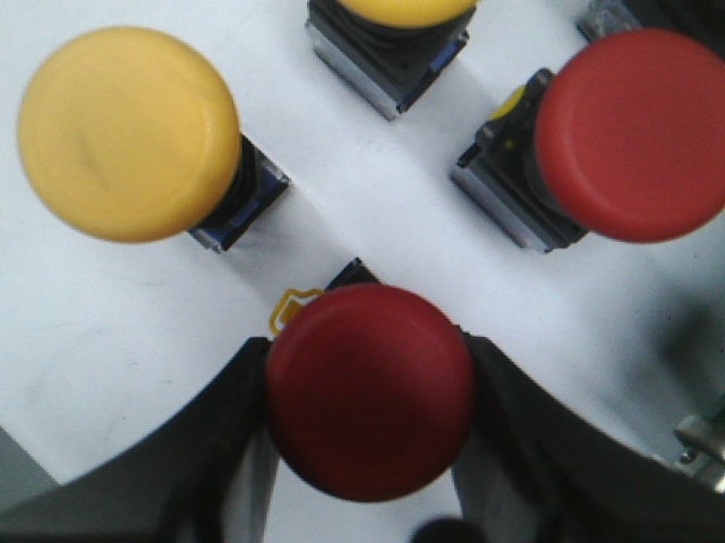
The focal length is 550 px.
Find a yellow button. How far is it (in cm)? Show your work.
Position in the image: (129, 123)
Edges: (18, 134), (238, 134)
Apparent size = 238 - 18 = 220 px
Physical size ≈ 3.8 cm
Depth = focal length * physical size / apparent size = 550 * 3.8 / 220 = 9.5 cm
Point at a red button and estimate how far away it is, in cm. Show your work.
Position in the image: (370, 368)
Edges: (369, 284), (369, 500)
Apparent size = 500 - 284 = 216 px
Physical size ≈ 3.8 cm
Depth = focal length * physical size / apparent size = 550 * 3.8 / 216 = 9.7 cm
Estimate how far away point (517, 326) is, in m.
0.174
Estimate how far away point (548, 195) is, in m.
0.119
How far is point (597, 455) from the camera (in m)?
0.074
